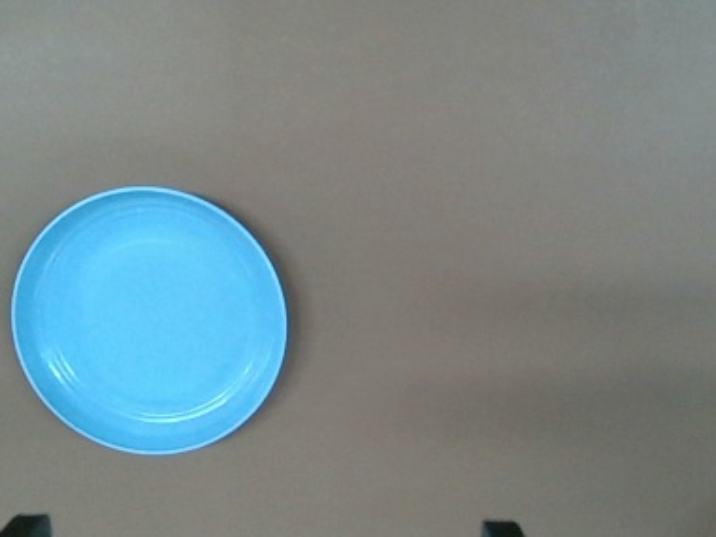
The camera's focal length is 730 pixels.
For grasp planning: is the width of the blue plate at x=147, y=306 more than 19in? No.
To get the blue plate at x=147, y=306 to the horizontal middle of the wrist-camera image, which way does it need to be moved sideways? right
